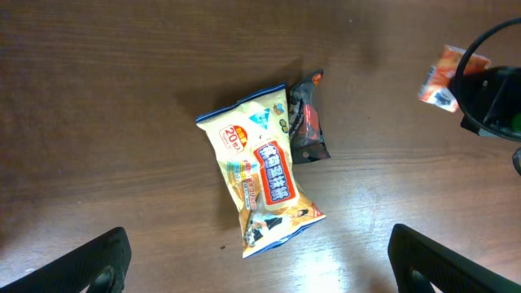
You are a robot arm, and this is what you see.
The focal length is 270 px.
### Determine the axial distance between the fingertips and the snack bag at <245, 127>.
10.4 in

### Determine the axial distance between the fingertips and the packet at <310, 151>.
11.5 in

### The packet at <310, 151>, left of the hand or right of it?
right

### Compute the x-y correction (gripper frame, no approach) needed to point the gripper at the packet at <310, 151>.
right by 3.0 in, then down by 4.5 in

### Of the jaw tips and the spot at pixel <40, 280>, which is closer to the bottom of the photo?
the spot at pixel <40, 280>

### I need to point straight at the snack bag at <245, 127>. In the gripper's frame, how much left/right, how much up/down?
left by 0.8 in, then down by 2.4 in

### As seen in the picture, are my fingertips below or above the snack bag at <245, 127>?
below

